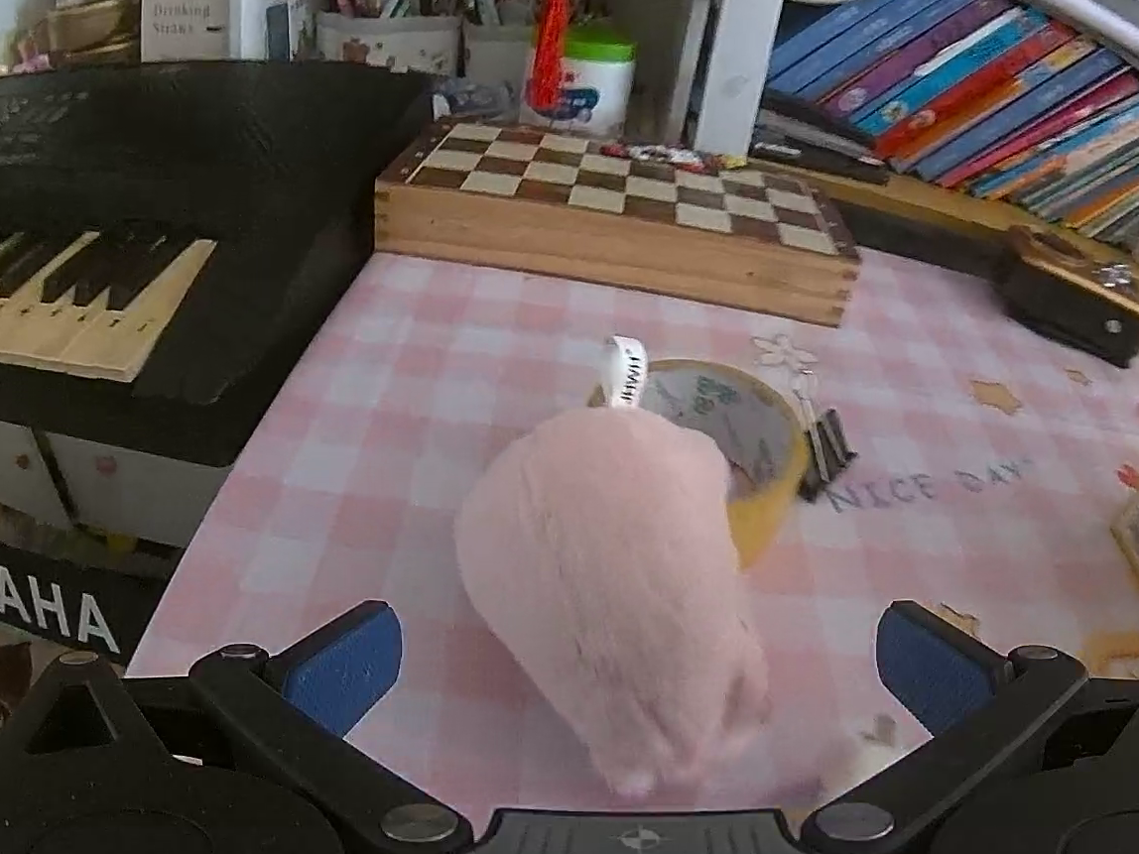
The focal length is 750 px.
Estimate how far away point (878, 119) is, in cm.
57.2
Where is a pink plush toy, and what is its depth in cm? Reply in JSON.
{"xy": [599, 561], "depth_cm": 18.0}
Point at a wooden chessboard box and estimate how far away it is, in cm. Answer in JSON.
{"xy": [522, 199], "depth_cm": 39.7}
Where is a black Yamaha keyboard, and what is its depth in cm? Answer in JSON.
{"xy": [103, 253], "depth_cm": 34.1}
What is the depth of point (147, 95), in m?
0.440
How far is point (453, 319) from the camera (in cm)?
37.5
